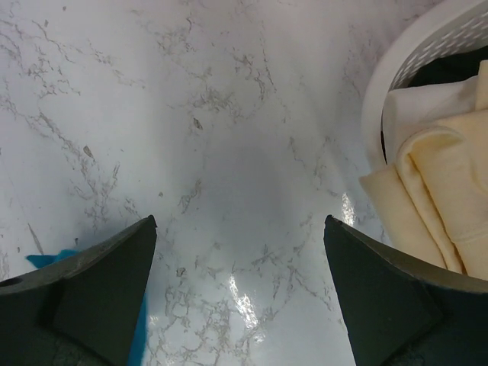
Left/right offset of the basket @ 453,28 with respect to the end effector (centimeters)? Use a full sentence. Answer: The left-right offset of the basket with respect to the end effector is 12.3 cm right.
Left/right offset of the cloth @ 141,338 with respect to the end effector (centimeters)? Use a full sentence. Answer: The left-right offset of the cloth @ 141,338 with respect to the end effector is 10.9 cm left.
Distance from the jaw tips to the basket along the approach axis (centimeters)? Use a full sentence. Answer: In the gripper's forward direction, the gap from the tips to the basket measures 9.6 cm.
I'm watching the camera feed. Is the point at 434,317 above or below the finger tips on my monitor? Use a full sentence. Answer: In the photo, the point at 434,317 is below the finger tips.
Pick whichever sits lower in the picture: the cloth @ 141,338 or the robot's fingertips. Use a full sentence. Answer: The cloth @ 141,338 is lower in the picture.
